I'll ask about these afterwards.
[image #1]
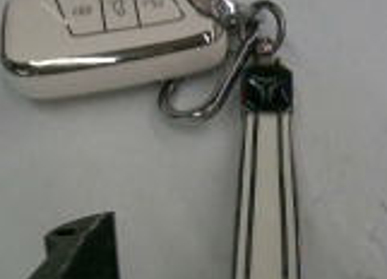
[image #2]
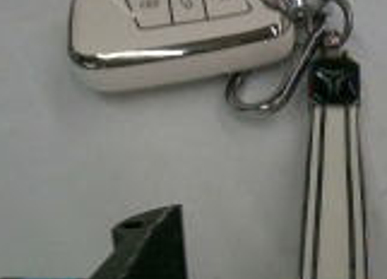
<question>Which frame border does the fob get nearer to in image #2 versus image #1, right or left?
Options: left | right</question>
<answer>right</answer>
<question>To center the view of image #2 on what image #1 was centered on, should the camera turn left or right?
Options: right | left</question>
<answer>right</answer>
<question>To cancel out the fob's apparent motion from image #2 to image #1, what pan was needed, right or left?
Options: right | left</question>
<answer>left</answer>
